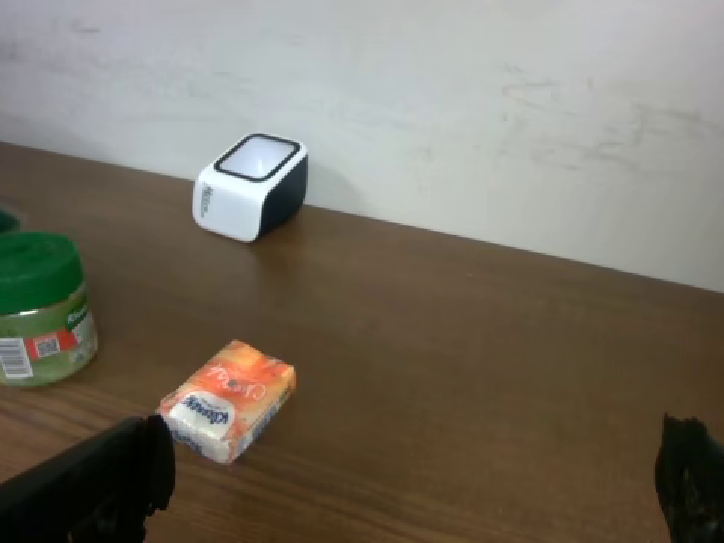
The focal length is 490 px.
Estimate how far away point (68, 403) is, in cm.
31.2
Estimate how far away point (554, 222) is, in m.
0.606
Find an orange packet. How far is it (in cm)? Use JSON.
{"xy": [219, 409], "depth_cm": 29.2}
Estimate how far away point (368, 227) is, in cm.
62.5
